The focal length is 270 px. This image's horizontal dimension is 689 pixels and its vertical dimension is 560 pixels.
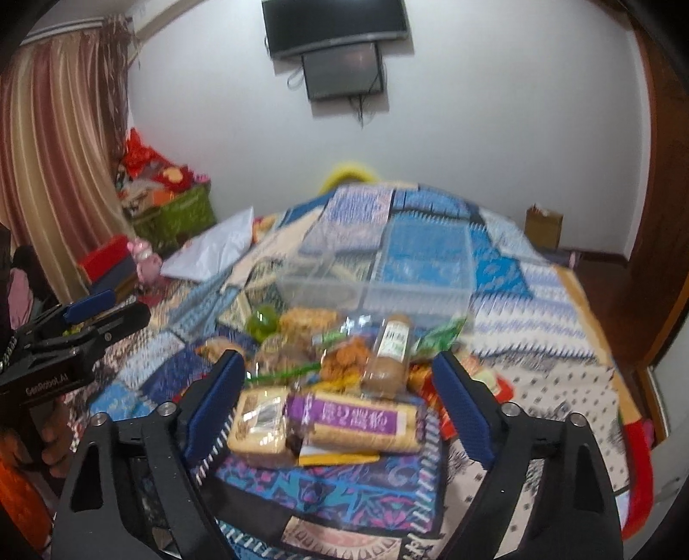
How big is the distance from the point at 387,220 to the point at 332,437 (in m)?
0.472

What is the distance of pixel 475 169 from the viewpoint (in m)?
1.197

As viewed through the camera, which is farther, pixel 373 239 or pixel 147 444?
pixel 373 239

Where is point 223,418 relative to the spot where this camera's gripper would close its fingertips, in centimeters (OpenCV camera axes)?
(-4.4, 1.3, -4.5)

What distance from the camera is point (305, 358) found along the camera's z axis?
0.270m

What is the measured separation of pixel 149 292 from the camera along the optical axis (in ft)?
2.926

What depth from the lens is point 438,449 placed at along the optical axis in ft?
0.604

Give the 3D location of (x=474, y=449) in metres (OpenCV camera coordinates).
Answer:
(0.044, 0.052, 0.065)

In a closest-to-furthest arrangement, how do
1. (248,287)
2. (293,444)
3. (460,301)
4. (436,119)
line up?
(293,444), (460,301), (248,287), (436,119)

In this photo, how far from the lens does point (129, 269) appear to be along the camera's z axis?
92.7 centimetres

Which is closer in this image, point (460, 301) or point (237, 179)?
point (460, 301)

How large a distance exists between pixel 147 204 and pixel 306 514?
65.26 inches

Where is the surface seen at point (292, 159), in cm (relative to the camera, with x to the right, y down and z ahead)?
(-25.9, -73.4, 140.8)

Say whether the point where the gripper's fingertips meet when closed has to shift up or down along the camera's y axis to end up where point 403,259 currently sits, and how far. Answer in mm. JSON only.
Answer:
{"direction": "up", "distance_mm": 83}

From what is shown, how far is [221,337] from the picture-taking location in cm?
37.2

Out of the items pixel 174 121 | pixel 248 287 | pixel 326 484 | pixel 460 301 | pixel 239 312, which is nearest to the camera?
pixel 326 484

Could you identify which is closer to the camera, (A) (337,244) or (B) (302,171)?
(A) (337,244)

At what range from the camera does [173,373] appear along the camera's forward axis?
0.335 metres

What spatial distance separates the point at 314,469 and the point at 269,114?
1.606m

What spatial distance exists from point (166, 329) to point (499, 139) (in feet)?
5.196

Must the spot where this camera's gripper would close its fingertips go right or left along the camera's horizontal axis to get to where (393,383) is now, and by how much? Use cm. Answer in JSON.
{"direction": "right", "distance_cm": 4.8}

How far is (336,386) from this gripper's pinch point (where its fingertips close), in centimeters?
12.6

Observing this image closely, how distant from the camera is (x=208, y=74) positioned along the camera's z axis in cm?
112.4

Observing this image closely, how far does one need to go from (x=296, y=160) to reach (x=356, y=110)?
18.06 inches

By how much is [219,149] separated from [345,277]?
1.527 m

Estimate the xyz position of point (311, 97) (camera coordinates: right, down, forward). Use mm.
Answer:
(-126, -949, 1097)

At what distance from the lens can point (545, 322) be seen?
0.271 metres
